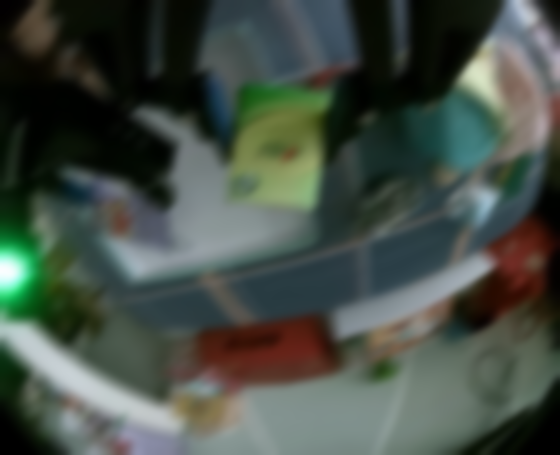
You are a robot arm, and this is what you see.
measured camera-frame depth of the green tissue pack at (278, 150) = 0.102 m.
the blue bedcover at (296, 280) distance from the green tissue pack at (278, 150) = 0.247 m.
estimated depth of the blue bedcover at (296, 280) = 0.311 m.
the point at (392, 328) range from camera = 0.383 m.
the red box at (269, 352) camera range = 0.422 m.
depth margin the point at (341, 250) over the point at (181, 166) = 0.070 m.
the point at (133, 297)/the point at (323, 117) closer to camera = The point at (323, 117).
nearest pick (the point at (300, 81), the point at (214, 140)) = The point at (214, 140).
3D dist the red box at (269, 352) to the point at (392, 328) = 0.285 m.
